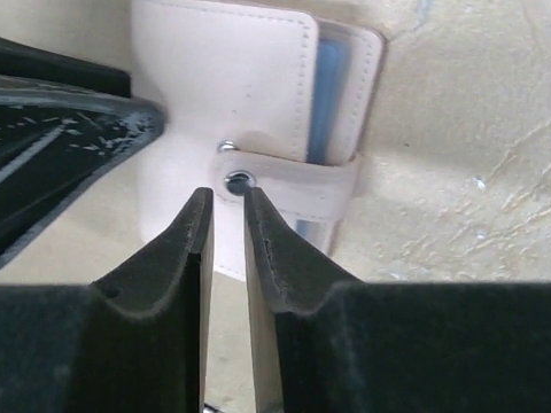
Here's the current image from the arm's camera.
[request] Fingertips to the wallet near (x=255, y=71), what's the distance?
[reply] about 41mm
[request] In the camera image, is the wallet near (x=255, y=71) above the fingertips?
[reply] yes
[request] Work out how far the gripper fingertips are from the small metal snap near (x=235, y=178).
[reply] about 26mm
